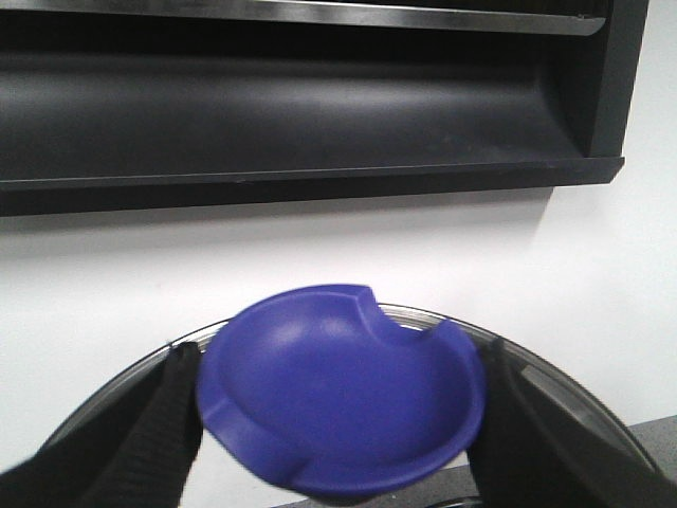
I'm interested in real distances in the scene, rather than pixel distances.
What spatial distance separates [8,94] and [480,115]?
0.337 m

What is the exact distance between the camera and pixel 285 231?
43.8 cm

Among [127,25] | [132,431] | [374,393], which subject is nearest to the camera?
[132,431]

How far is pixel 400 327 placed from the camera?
12.1cm

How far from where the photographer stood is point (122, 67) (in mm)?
348

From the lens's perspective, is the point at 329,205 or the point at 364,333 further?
the point at 329,205

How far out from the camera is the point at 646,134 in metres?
0.515

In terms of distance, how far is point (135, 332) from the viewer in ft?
1.377

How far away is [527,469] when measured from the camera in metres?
0.078

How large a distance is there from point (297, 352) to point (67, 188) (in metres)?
0.256

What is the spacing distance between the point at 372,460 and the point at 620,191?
0.519m

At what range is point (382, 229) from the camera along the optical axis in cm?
46.3

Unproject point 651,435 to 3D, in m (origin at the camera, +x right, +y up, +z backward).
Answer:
(0.353, -0.232, -0.591)

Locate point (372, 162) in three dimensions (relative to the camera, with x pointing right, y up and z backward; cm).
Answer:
(2.5, 5.1, -38.6)

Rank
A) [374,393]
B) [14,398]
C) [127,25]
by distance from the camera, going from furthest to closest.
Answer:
[14,398]
[127,25]
[374,393]

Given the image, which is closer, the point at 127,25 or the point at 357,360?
the point at 357,360

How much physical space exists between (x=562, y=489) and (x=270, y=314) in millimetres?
70

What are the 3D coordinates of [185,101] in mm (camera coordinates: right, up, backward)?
(-105, 88, -356)

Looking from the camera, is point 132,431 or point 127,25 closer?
point 132,431

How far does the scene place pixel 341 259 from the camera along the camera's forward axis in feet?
1.507

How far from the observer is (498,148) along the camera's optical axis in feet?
1.386

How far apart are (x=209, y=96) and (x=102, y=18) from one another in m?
0.079

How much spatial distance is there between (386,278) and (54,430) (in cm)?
30.2
